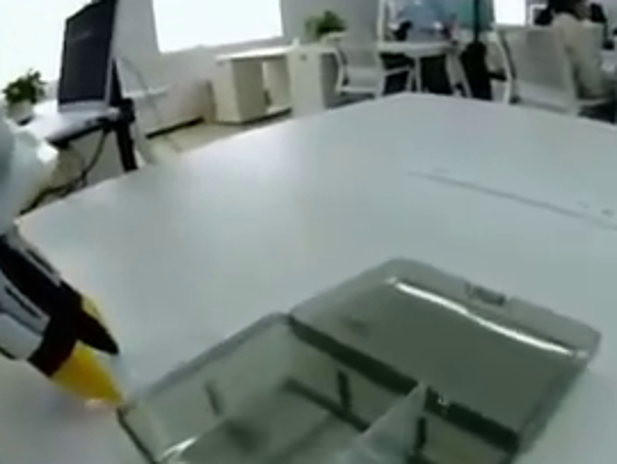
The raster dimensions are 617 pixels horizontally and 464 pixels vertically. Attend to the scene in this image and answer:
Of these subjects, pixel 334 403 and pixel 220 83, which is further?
pixel 220 83

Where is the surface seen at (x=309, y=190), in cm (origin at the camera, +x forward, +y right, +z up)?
(61.0, 0.1, 5.2)

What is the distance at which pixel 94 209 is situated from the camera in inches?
26.22

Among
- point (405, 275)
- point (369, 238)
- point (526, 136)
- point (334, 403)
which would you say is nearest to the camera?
point (334, 403)

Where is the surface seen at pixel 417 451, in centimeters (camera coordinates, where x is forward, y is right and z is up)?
(22.4, 5.5, -11.1)

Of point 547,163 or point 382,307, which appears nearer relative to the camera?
point 382,307

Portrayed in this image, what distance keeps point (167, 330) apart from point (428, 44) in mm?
3835

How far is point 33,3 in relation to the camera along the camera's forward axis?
368.1cm

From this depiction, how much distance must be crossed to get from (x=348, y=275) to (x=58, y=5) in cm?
476.3

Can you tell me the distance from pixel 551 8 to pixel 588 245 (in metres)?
2.027

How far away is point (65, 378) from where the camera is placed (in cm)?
24.7

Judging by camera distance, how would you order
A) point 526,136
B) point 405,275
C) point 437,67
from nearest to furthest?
1. point 405,275
2. point 526,136
3. point 437,67

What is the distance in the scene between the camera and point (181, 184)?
712 millimetres

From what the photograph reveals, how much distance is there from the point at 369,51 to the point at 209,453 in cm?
358.9

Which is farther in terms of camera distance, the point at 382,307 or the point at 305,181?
the point at 305,181

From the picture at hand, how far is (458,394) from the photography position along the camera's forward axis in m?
0.227

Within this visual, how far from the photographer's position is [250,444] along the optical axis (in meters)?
0.246

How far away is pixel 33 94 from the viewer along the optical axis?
9.256ft

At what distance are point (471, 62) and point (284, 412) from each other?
427.2cm

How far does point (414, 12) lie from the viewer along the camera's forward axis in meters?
4.066

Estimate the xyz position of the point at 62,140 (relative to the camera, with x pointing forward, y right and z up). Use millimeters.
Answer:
(788, -442, 178)

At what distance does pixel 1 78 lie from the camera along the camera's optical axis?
12.089 feet

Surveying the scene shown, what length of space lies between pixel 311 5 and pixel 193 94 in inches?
73.62
